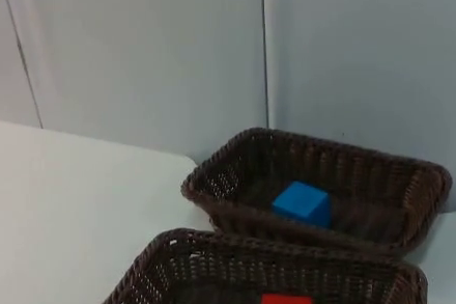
Question: Give me the range from the camera to the blue cube at (302, 201). Tell me briefly.
Answer: In camera coordinates, the blue cube at (302, 201) has a depth of 71.9 centimeters.

Question: What's the blue cube at (302, 201)'s width? Tell me briefly.
Answer: From the image, the width of the blue cube at (302, 201) is estimated at 6.2 centimeters.

